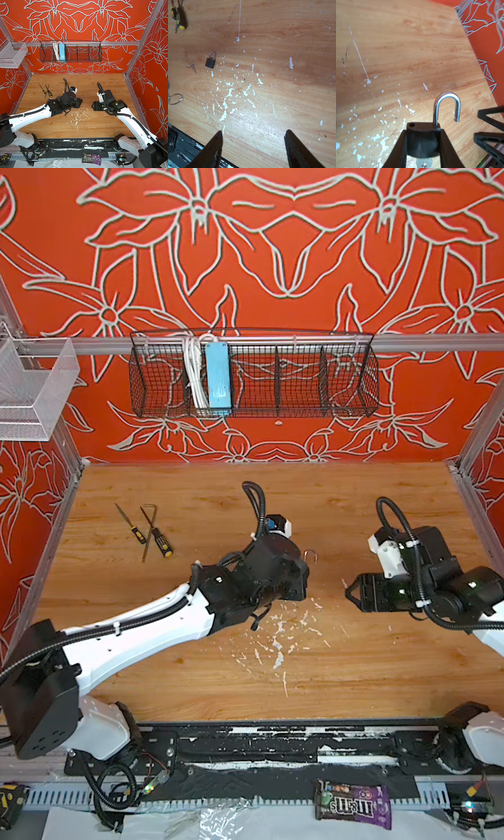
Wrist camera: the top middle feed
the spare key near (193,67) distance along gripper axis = 0.290 m.
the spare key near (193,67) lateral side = Left.
